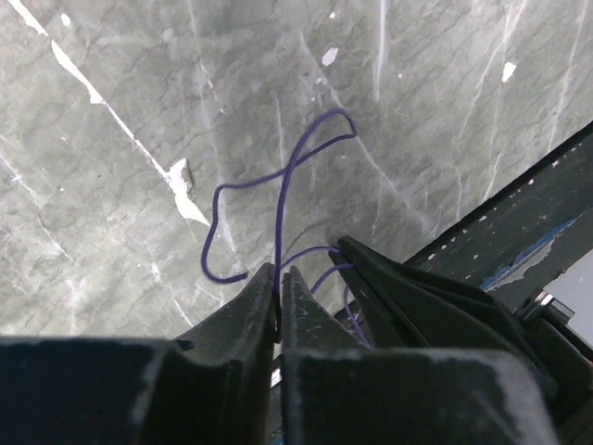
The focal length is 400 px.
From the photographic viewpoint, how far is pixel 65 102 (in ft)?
0.454

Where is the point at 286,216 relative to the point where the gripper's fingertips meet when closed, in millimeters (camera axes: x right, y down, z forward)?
(1, -21, 48)

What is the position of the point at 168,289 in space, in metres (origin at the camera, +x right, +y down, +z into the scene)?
(-0.061, 0.032, 0.190)

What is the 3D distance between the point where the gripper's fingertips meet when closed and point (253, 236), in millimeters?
50

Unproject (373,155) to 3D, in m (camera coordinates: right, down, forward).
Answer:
(0.039, -0.034, 0.200)

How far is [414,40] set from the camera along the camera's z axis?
0.591ft

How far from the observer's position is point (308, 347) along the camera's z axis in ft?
0.250

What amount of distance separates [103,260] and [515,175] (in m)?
0.240

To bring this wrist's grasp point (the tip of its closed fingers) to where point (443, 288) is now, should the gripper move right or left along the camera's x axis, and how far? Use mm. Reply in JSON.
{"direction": "right", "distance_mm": 78}

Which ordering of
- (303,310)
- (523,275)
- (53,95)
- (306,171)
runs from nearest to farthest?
(303,310) → (53,95) → (306,171) → (523,275)

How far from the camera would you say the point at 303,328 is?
0.086 metres

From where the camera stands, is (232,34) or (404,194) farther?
(404,194)

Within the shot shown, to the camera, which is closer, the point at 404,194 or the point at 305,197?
the point at 305,197

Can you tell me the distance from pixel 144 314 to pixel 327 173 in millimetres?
111

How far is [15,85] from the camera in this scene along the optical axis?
5.13 inches

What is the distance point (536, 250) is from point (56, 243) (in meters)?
0.305

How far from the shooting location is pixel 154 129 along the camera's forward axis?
15.4cm

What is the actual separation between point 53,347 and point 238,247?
0.527 ft

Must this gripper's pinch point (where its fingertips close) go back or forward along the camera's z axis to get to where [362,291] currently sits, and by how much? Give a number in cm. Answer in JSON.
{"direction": "forward", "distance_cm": 3.6}

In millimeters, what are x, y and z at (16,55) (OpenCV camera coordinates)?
(-89, -53, 127)

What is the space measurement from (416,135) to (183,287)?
139 mm

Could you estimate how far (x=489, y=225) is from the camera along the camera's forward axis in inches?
10.34

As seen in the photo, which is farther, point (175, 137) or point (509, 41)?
point (509, 41)

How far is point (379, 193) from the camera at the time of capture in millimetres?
213

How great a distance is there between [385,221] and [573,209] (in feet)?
0.548

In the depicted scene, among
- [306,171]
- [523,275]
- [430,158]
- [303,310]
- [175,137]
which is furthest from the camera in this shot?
[523,275]

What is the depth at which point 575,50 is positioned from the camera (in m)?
0.222
